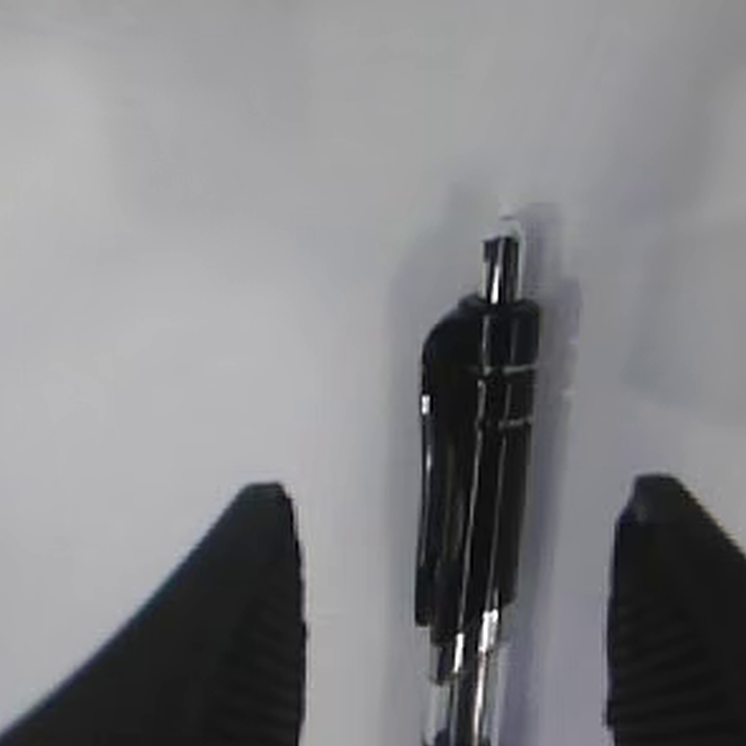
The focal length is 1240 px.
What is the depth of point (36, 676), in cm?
18.9
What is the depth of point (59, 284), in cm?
17.9
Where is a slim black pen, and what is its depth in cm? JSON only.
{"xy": [479, 582], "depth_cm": 17.3}
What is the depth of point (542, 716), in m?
0.186
